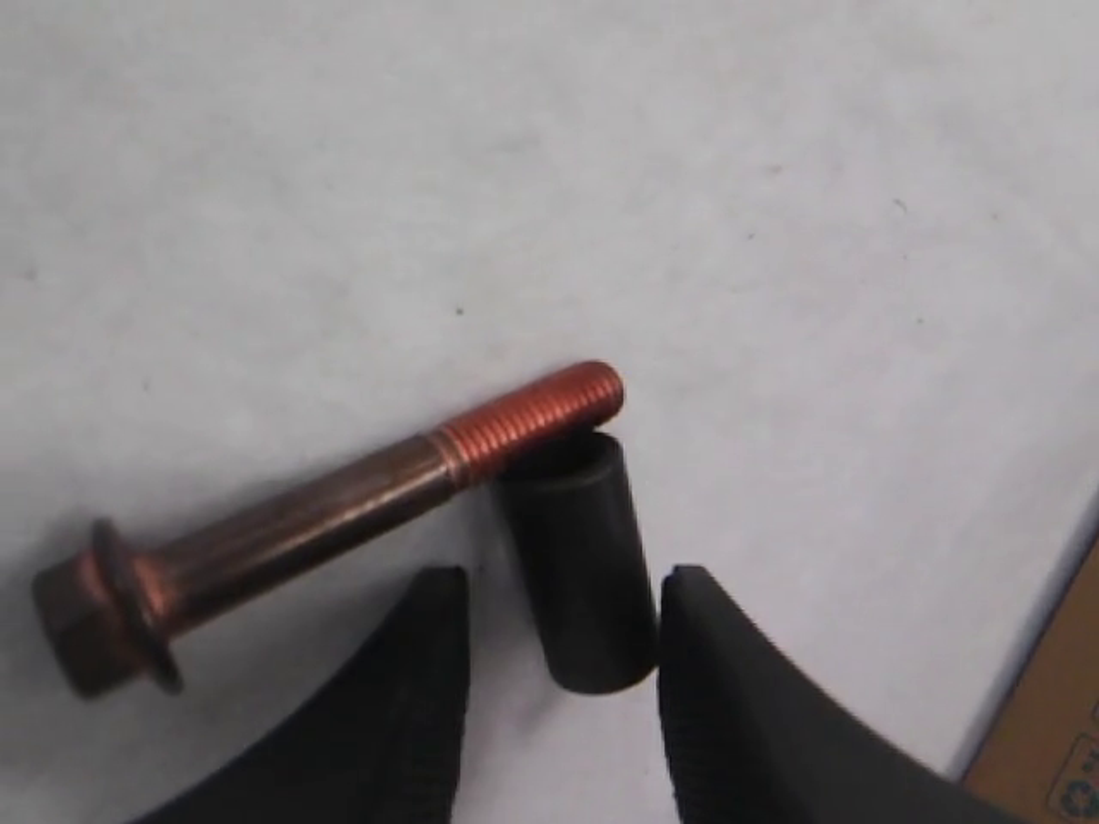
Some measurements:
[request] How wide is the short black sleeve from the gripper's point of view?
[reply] 0.7 in
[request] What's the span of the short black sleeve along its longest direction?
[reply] 1.5 in
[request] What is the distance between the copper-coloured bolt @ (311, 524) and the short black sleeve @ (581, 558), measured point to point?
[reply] 1.4 in
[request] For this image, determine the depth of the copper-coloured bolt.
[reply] 4.0 in
